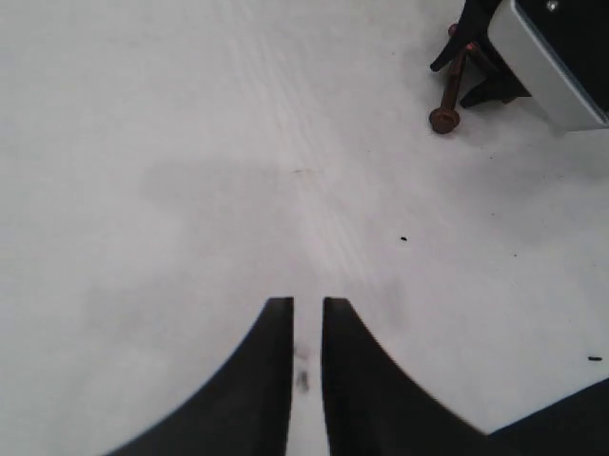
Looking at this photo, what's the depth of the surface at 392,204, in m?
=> It's roughly 0.32 m from the lens.
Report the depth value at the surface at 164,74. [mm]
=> Roughly 345 mm from the viewpoint.
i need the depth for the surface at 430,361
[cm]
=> 27 cm.
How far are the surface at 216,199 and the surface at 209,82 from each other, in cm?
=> That's roughly 10 cm.
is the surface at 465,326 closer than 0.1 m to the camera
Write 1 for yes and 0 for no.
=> 0
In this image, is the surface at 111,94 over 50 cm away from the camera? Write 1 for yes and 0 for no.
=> 0
